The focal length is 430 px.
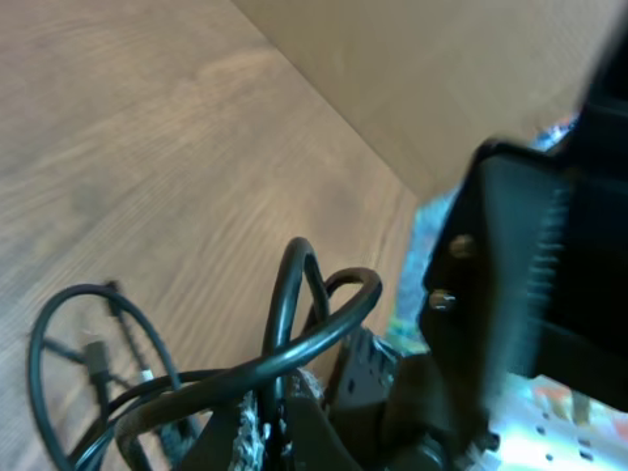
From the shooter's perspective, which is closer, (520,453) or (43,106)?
(520,453)

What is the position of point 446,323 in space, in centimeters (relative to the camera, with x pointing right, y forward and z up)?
(4.1, 13.7, -2.8)

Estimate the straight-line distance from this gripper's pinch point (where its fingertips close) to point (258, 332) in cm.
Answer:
35.5

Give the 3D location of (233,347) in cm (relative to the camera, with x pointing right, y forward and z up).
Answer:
(-7.9, 41.0, -10.9)

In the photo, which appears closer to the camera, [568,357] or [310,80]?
[568,357]

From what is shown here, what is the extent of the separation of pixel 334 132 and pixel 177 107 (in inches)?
12.53

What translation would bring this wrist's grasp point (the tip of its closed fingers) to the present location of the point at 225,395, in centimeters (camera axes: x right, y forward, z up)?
(-0.7, -1.8, 0.5)

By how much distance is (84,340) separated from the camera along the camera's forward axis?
0.320m

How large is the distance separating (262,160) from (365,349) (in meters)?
0.283

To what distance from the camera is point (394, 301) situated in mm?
634

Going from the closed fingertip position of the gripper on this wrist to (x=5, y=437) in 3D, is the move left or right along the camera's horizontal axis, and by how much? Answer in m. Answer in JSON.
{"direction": "left", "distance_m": 0.192}

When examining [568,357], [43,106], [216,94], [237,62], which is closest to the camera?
[568,357]

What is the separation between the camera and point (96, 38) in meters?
0.484

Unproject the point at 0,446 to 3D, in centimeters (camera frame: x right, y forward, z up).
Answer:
(-20.2, 25.5, -13.6)

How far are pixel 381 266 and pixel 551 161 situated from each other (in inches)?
20.60

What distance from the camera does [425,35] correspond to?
2.287 feet

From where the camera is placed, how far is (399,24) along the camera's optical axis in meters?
0.698

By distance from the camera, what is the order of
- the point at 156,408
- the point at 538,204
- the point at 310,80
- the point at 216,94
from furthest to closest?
the point at 310,80 → the point at 216,94 → the point at 538,204 → the point at 156,408

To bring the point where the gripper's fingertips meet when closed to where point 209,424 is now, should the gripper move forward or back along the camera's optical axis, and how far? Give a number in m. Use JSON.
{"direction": "back", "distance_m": 0.030}

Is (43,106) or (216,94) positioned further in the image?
(216,94)

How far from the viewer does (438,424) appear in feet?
1.008

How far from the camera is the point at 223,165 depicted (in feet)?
1.728

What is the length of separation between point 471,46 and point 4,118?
65.0 centimetres

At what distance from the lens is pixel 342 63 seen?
75.7 centimetres

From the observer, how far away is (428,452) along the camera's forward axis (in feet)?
0.995

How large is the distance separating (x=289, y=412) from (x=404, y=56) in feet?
2.447
